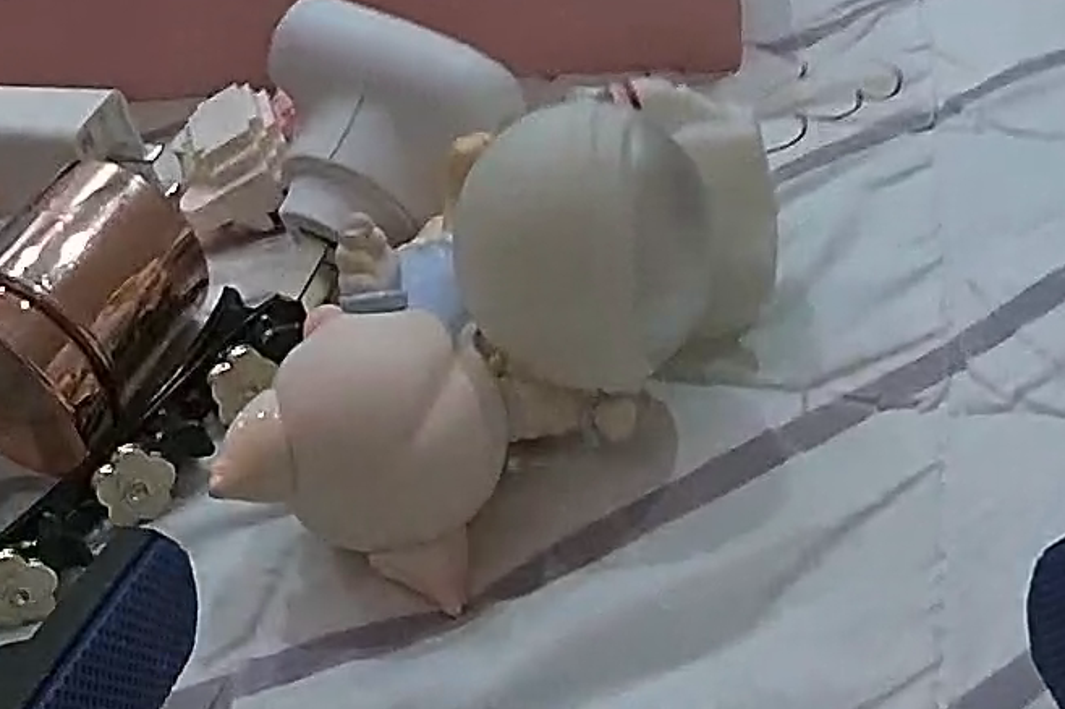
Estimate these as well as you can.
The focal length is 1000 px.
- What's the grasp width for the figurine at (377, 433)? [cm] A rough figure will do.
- about 4 centimetres
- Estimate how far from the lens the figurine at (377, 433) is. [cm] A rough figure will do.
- about 14 centimetres
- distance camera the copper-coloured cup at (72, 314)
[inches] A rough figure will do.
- about 7 inches
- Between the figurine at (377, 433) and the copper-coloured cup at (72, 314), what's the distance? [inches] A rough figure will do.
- about 3 inches
